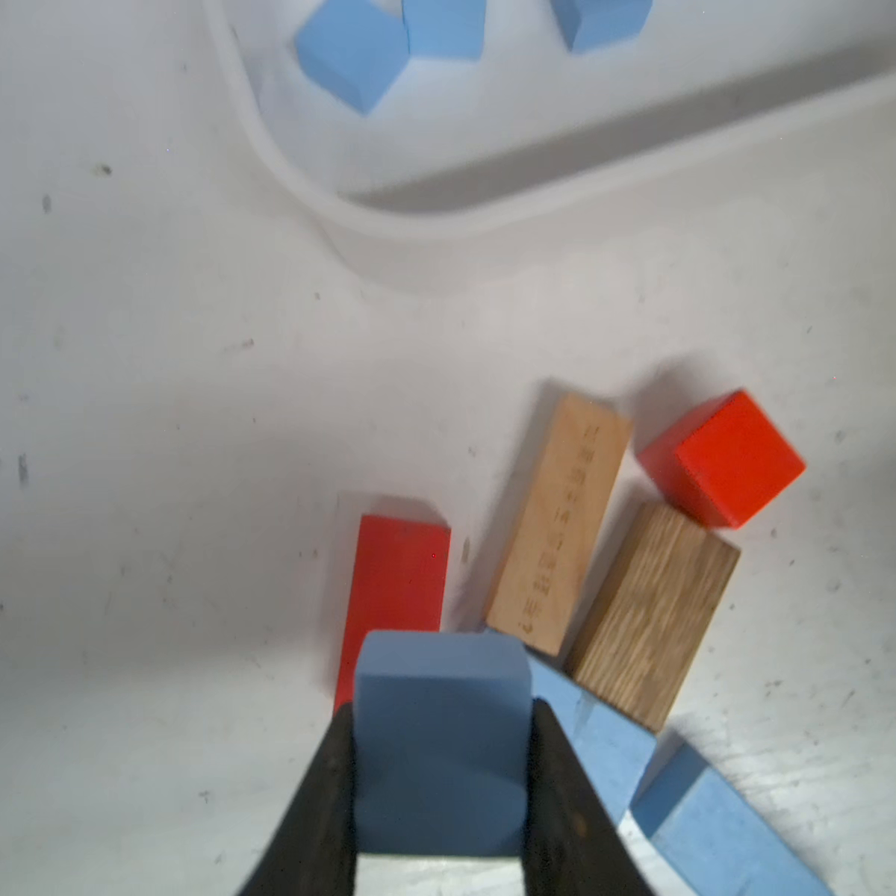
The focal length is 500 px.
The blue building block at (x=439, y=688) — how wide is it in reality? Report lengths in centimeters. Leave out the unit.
2.8

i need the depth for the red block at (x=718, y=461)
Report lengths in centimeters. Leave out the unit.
14.8

